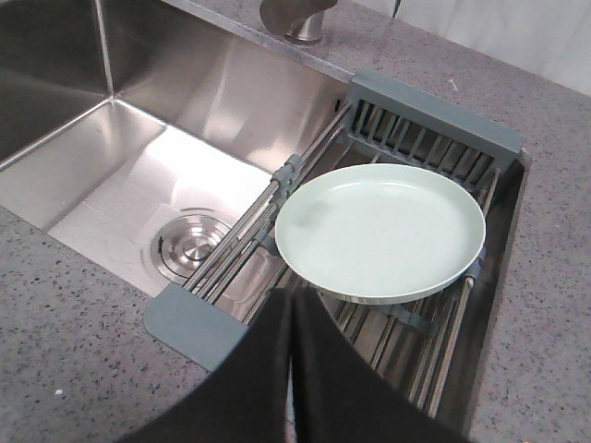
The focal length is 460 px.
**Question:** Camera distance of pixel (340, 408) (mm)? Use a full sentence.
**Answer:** In camera coordinates, pixel (340, 408) has a depth of 67 mm.

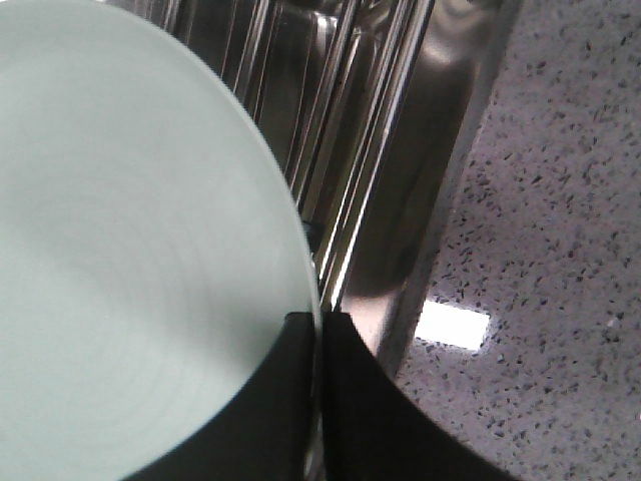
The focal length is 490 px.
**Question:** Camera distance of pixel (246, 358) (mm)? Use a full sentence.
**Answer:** In camera coordinates, pixel (246, 358) has a depth of 137 mm.

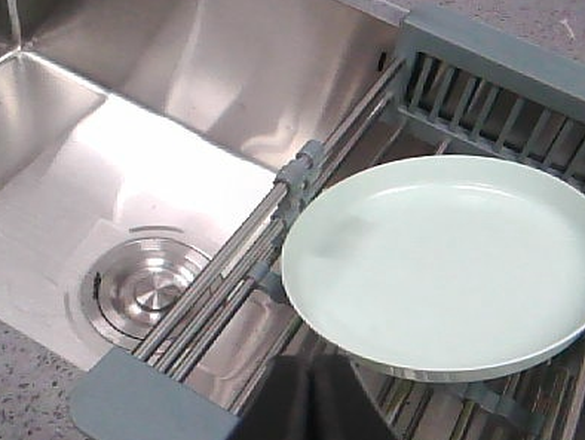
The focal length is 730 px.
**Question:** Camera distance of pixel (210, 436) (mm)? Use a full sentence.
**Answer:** In camera coordinates, pixel (210, 436) has a depth of 279 mm.

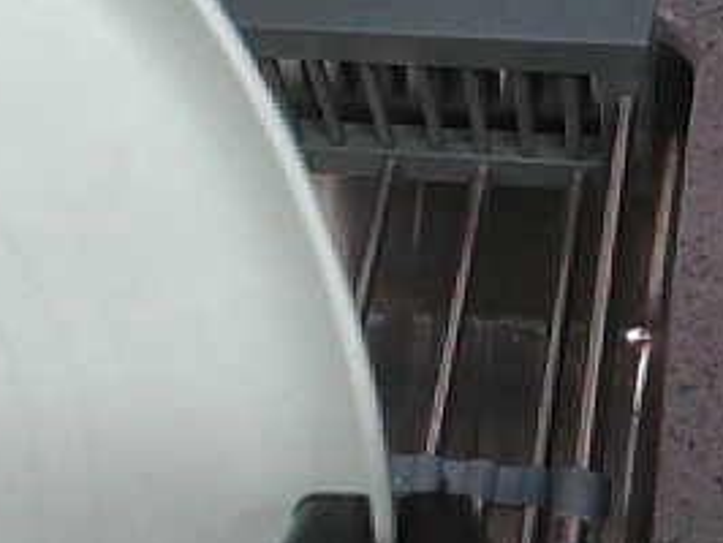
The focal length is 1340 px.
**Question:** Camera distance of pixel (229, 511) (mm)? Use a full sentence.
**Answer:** In camera coordinates, pixel (229, 511) has a depth of 147 mm.

